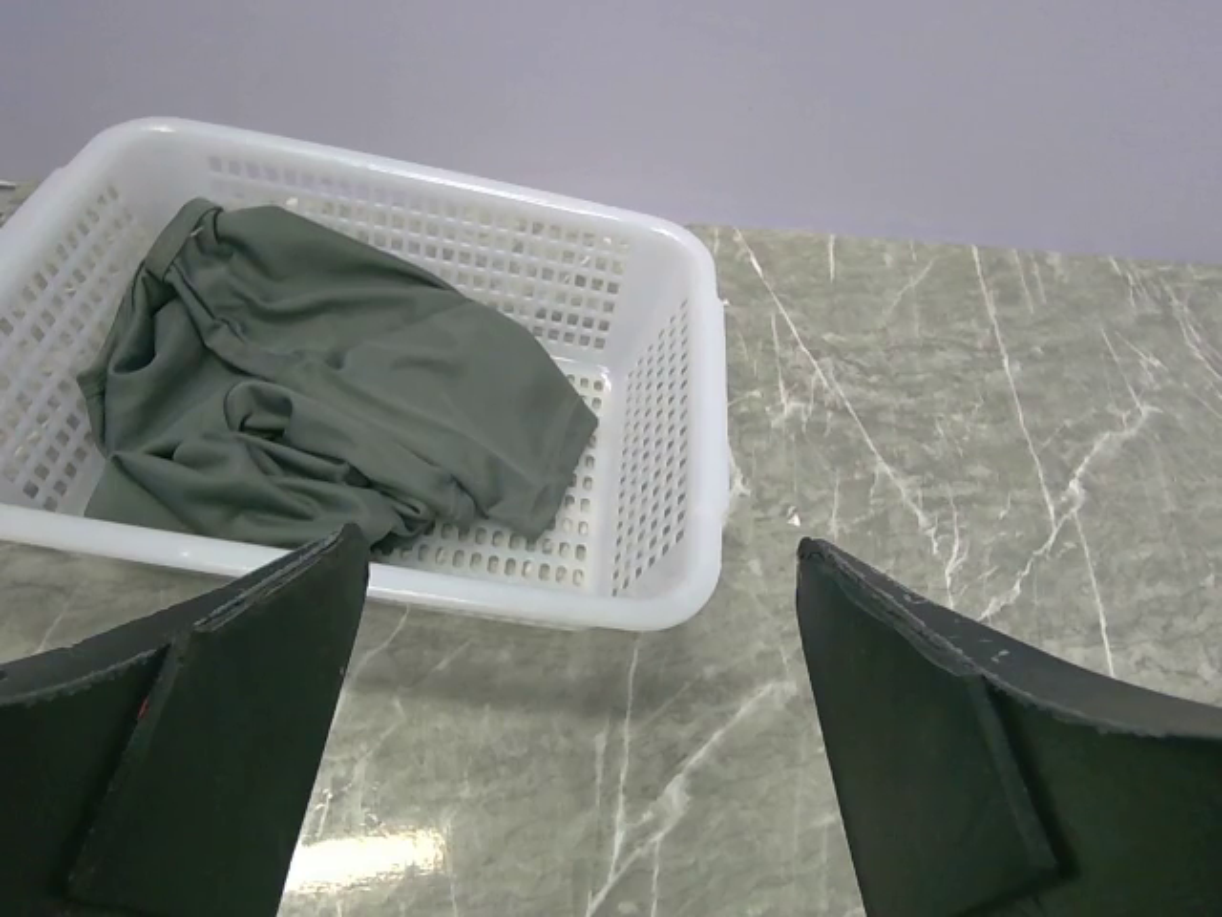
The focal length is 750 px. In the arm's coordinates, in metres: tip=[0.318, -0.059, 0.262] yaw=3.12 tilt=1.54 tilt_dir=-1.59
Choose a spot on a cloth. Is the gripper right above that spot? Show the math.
Cloth: pixel (291, 383)
Going straight down, the gripper lands at: (489, 823)
Error right in the image ≈ -0.130 m
Error up in the image ≈ 0.191 m
Image right, in the arm's axes = (cos(yaw), sin(yaw)) = (cos(3.12), sin(3.12)) = (-1.000, 0.022)
Image up, in the arm's axes = (-sin(yaw), cos(yaw)) = (-0.022, -1.000)
Move = error right × image right + error up × image up = -0.130 × (-1.000, 0.022) + 0.191 × (-0.022, -1.000) = (0.126, -0.194) m
Target = tip + move = (0.318, -0.059) + (0.126, -0.194) = (0.444, -0.253) m
Length of the move = √(0.126² + (-0.194)²) = 0.231 m
Lined up (within 0.02 m)? 0.231 ≥ 0.02, so no
